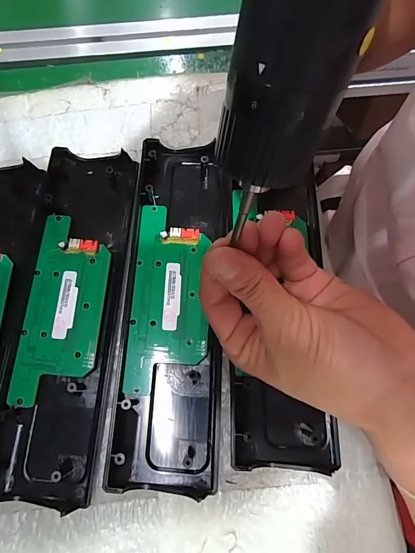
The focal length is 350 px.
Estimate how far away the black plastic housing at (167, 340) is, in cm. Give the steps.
Opposite edges: (185, 149), (158, 491)
True span ≈ 24.6 cm
Apparent span = sqrt((185 - 158)^2 + (491 - 149)^2) = 343 px
Distance from the camera = focal length * true span / apparent span = 350 * 24.6 / 343 = 25.1 cm
